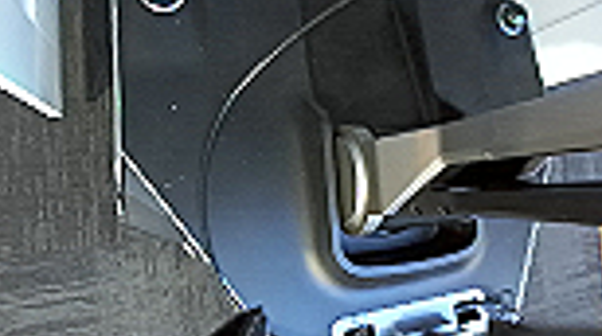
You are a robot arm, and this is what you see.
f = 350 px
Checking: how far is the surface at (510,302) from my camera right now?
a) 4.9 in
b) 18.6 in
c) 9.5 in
b
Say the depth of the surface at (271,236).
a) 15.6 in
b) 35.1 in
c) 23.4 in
a
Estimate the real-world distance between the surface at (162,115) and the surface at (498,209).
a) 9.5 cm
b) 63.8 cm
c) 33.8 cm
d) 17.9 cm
c
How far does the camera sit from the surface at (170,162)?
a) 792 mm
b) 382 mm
b
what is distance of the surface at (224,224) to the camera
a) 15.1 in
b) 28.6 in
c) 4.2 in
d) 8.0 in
a
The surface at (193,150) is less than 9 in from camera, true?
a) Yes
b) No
b
